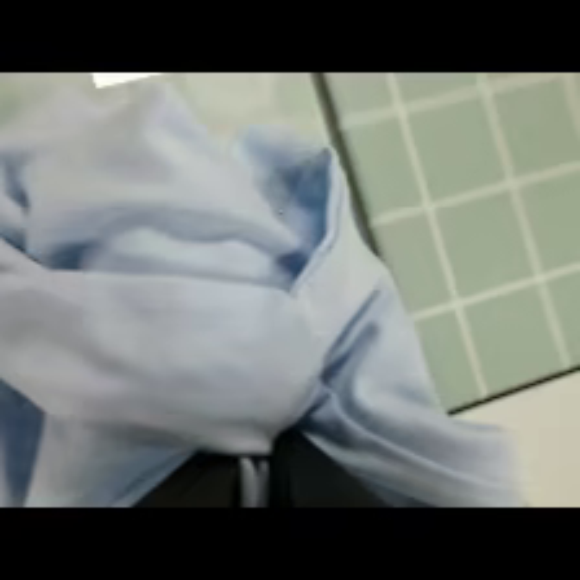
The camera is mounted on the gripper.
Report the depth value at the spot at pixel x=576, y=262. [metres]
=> 0.345 m.
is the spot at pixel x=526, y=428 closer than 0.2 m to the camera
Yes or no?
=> No
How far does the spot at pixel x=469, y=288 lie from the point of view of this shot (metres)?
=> Depth: 0.330 m.
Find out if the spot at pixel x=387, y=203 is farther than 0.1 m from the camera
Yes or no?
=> Yes
